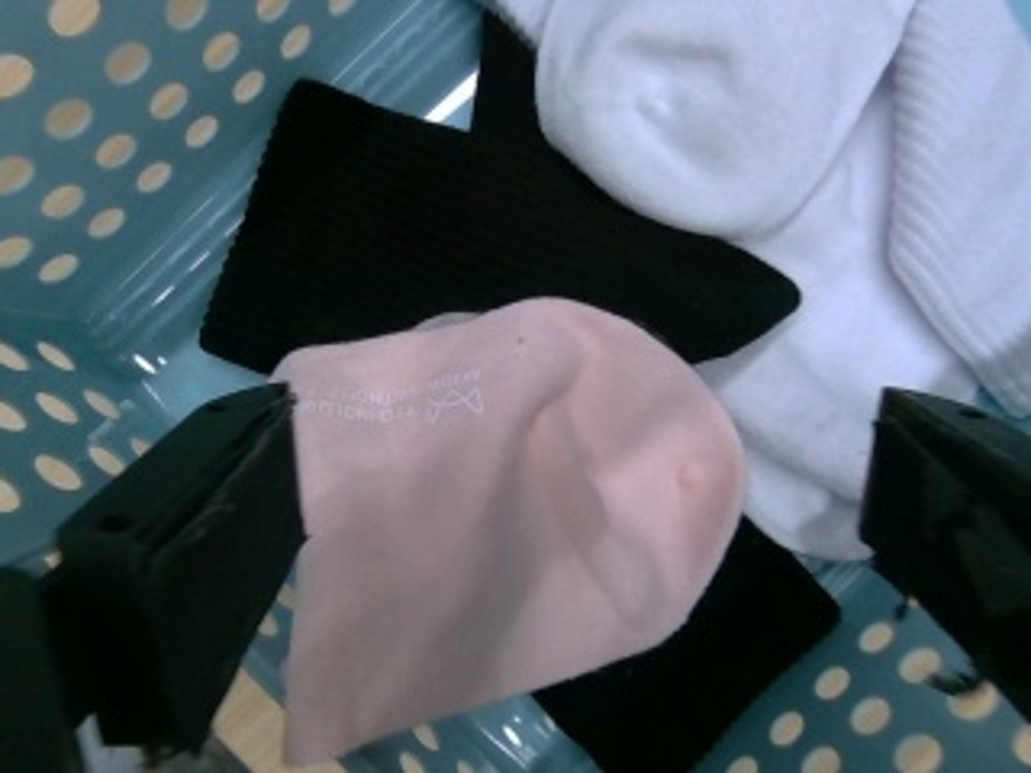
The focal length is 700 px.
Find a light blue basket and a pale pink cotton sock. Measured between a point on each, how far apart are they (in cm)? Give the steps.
Light blue basket: at (49, 124), depth ~ 12.5 cm
Pale pink cotton sock: at (520, 465), depth ~ 13.9 cm
Gap across the image ~ 10.6 cm
Depth gap = 13.9 - 12.5 = 1.4 cm
Total distance = sqrt(gap across the image**2 + depth gap**2) = sqrt(10.6**2 + 1.4**2) = 10.7 cm
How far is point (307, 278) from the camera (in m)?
0.169
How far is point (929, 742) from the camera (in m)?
0.132
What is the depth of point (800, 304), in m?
0.176
